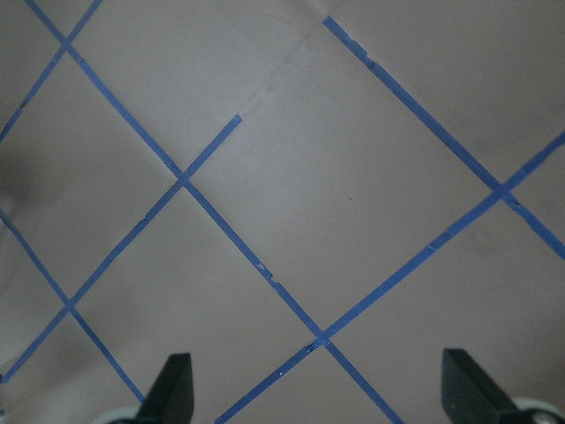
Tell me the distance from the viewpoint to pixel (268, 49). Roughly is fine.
Roughly 0.45 m.
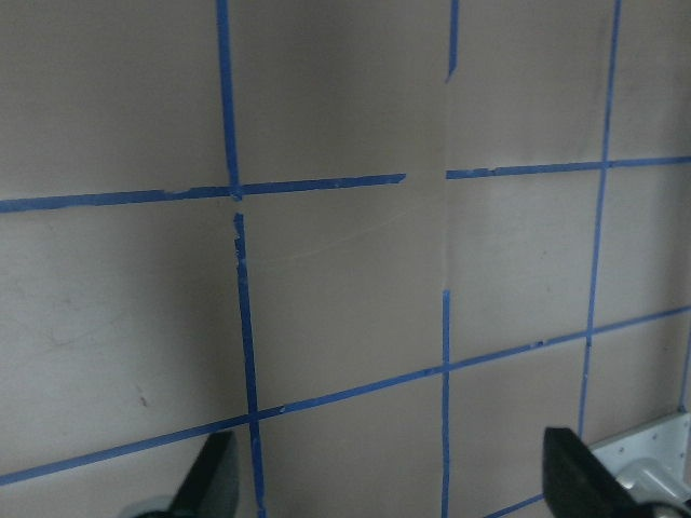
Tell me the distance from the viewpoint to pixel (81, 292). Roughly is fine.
Roughly 0.43 m.
